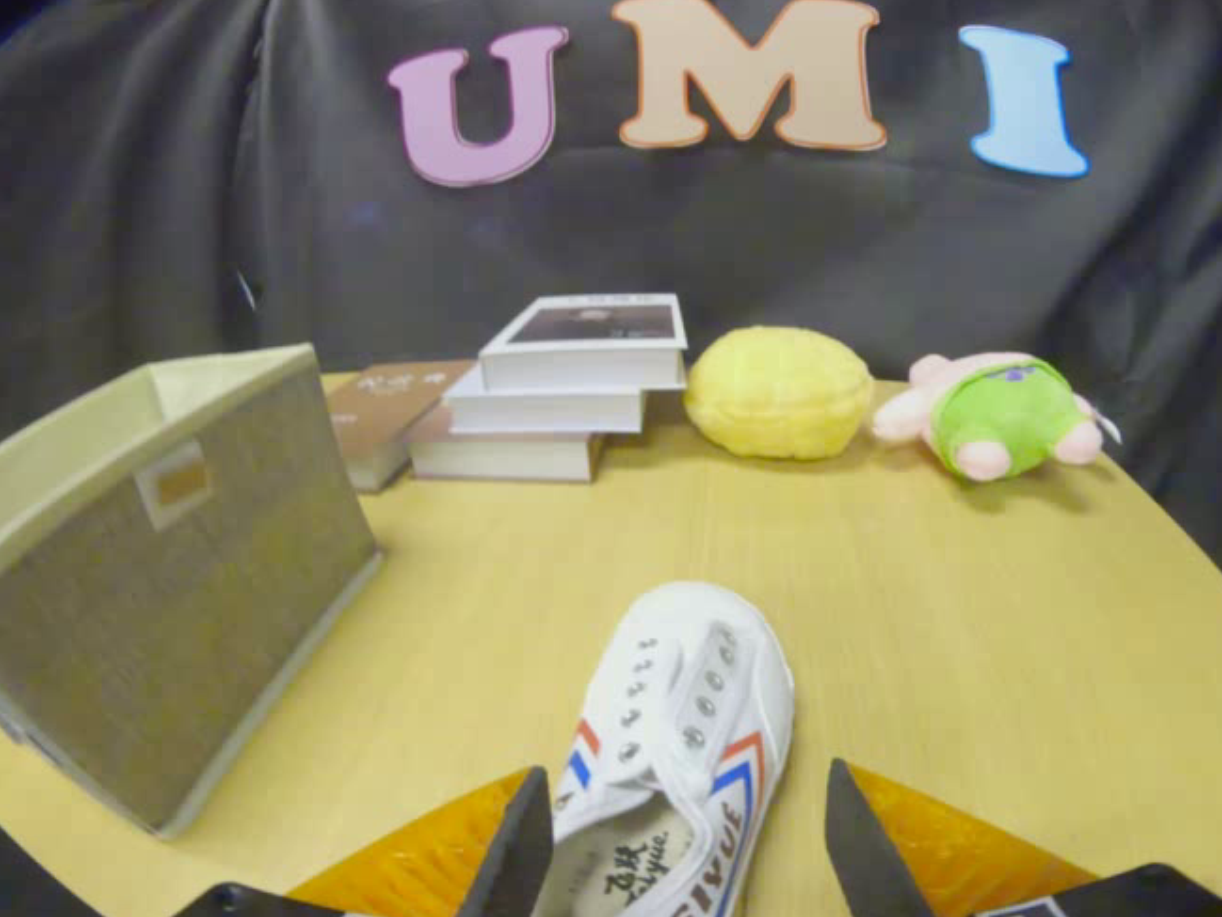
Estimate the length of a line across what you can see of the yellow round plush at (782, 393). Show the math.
True size: about 16.5 cm
Edge pixels: (684, 393), (870, 393)
Apparent size = 870 - 684 = 186 px
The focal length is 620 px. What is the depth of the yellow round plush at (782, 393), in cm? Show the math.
Distance from the camera = focal length * true size / apparent size = 620 * 16.5 / 186 = 55.0 cm
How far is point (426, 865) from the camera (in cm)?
9.4
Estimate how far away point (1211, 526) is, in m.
0.732
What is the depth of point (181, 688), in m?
0.227
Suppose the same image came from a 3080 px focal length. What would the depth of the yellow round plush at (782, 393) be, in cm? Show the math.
Distance from the camera = focal length * true size / apparent size = 3080 * 16.5 / 186 = 273.2 cm
